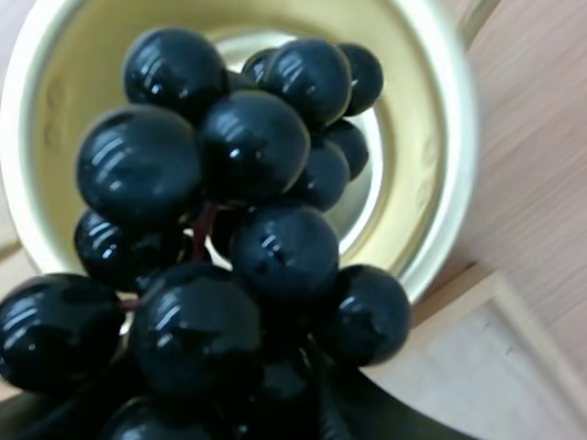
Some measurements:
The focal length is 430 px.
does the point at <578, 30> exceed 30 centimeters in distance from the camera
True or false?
False
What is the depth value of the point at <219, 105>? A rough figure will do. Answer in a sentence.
The distance from the camera to the point at <219, 105> comes out to 9 centimeters.
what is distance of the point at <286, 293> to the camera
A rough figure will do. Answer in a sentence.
The distance from the camera to the point at <286, 293> comes out to 9 centimeters.
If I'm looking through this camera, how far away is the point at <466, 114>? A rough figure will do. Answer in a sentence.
The point at <466, 114> is at a depth of 14 centimeters.
